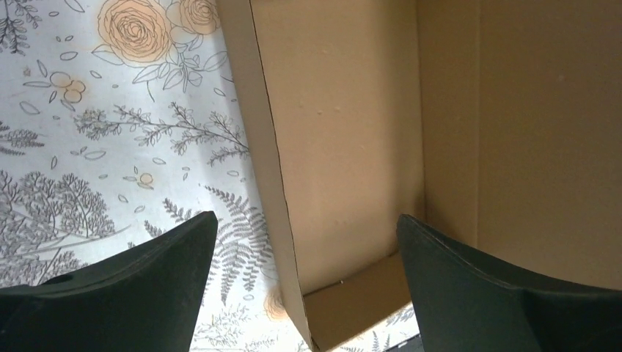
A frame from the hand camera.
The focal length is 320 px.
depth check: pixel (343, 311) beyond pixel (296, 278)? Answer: yes
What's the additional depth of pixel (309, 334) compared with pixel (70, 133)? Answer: 0.045 m
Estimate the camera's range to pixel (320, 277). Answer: 0.299 m
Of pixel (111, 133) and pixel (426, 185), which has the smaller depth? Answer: pixel (111, 133)
